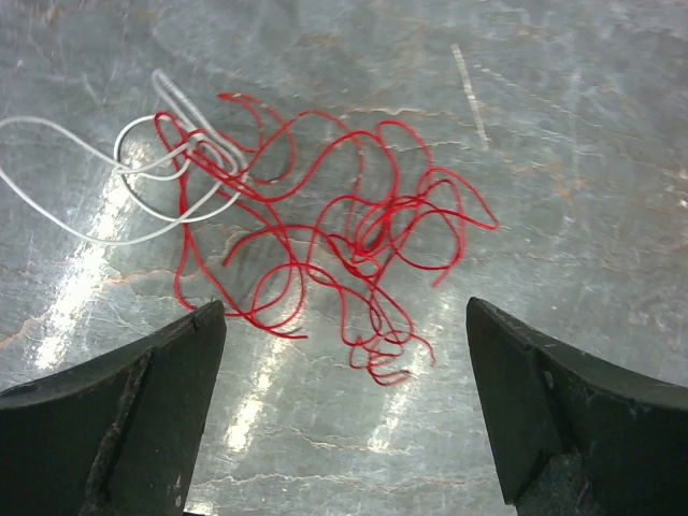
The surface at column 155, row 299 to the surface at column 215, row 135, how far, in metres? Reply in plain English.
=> Going straight from the surface at column 155, row 299 to the surface at column 215, row 135 covers 0.094 metres.
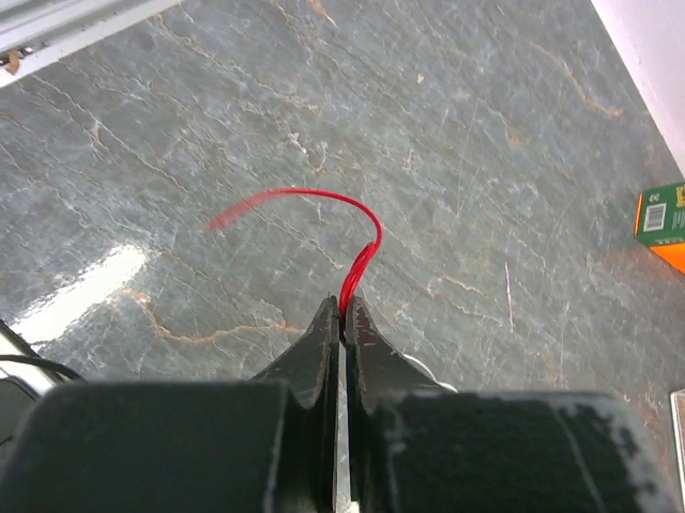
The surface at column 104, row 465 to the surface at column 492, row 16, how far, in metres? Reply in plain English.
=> Going straight from the surface at column 104, row 465 to the surface at column 492, row 16 covers 0.536 metres.
